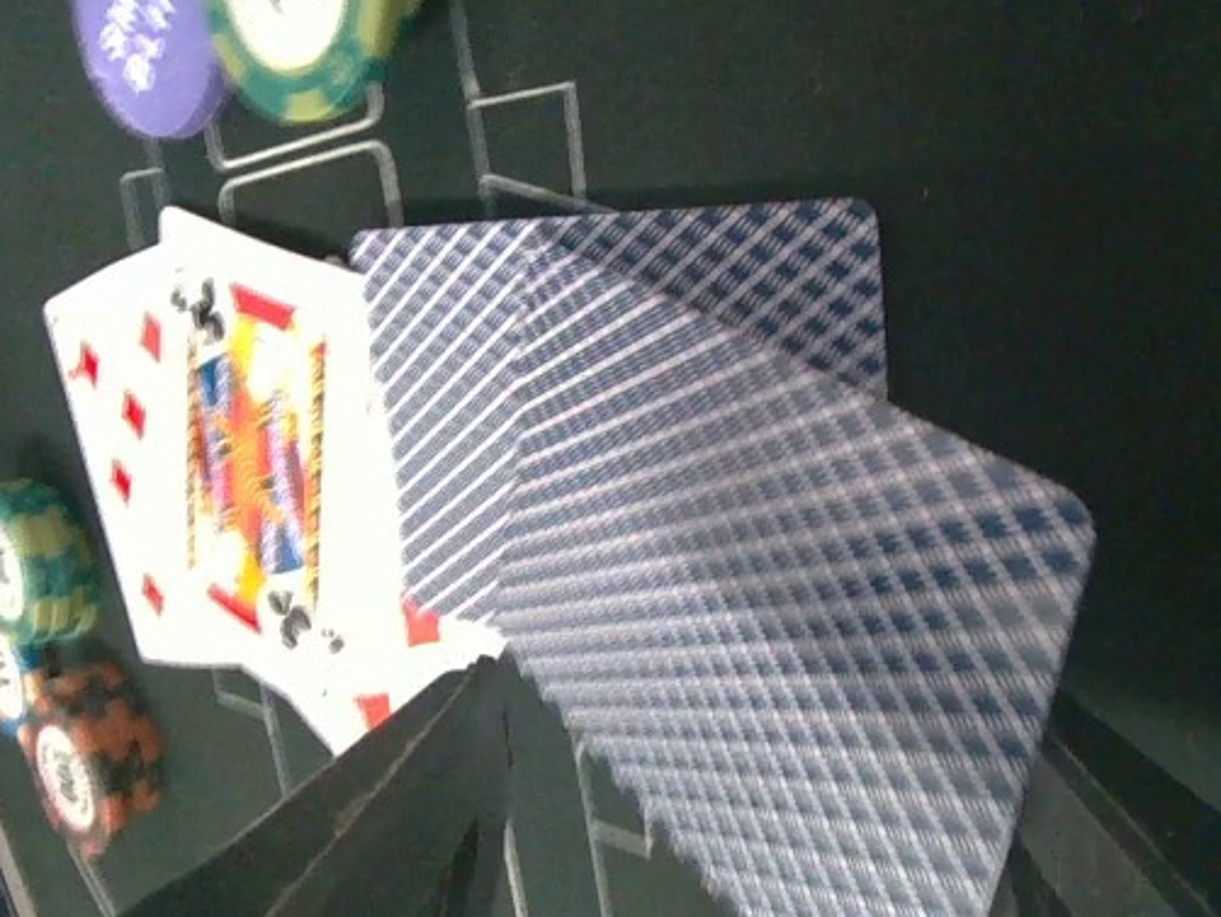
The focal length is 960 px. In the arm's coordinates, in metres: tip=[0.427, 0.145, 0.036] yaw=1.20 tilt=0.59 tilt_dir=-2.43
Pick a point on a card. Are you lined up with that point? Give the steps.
Card: pixel (117, 339)
Spot straight below the gripper: (739, 714)
Offset right in the picture ≈ -0.165 m
Offset up in the picture ≈ 0.025 m
Picture right, in the arm's axes = (cos(yaw), sin(yaw)) = (cos(1.20), sin(1.20)) = (0.362, 0.932)
Picture up, in the arm's axes = (-sin(yaw), cos(yaw)) = (-0.932, 0.362)
Move = offset right × picture right + offset up × picture up = -0.165 × (0.362, 0.932) + 0.025 × (-0.932, 0.362) = (-0.083, -0.145) m
New position = tip + move = (0.427, 0.145) + (-0.083, -0.145) = (0.344, 0.000) m
Length of the move = √((-0.083)² + (-0.145)²) = 0.167 m
Lined up (within 0.02 m)? 0.167 ≥ 0.02, so no
